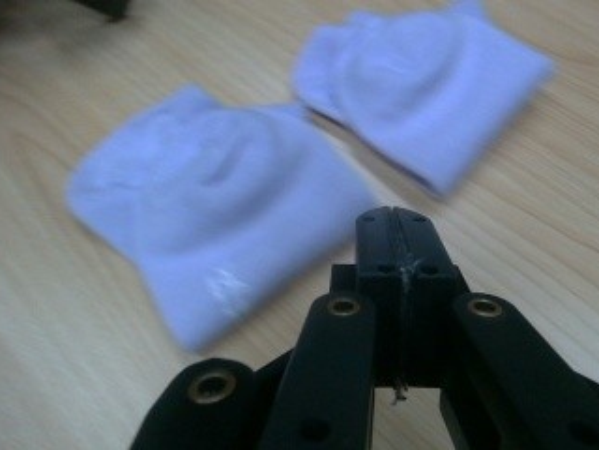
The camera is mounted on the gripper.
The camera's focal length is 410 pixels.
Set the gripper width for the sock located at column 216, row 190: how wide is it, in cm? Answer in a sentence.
It measures about 8.5cm.

